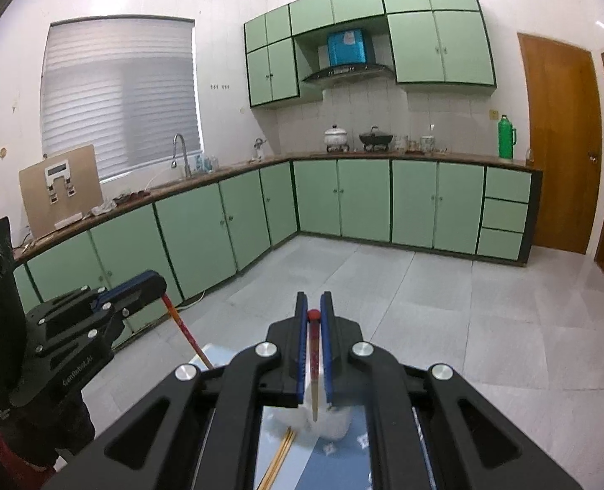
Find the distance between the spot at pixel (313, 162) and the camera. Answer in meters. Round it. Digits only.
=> 2.2
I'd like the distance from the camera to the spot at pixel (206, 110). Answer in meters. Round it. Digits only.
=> 2.0
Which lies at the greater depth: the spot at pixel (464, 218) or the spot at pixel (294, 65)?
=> spot at pixel (294, 65)
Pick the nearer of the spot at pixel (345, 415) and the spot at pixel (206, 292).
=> spot at pixel (345, 415)
